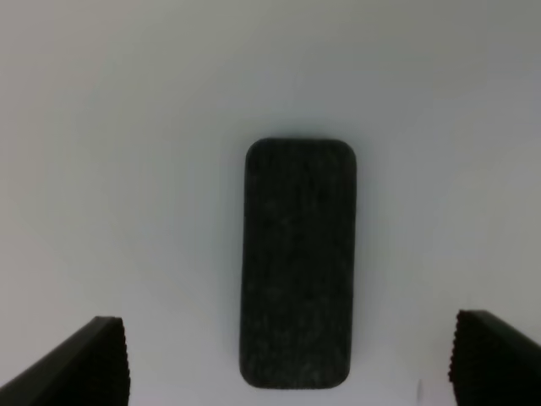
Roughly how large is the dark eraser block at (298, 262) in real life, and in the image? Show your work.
Actual size ≈ 12.1 cm
Endpoints: (294, 388), (302, 138)
Size in the image = √((302 - 294)² + (388 - 138)²) = 250 px
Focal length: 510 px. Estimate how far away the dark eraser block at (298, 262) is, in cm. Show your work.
Depth = focal length · actual size / size in the image = 510 · 12.1 / 250 = 24.7 cm
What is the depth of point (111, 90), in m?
0.263
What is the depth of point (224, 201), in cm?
26.4
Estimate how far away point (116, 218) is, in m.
0.264
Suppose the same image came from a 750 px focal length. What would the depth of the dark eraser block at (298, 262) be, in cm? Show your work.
Depth = focal length · actual size / size in the image = 750 · 12.1 / 250 = 36.3 cm
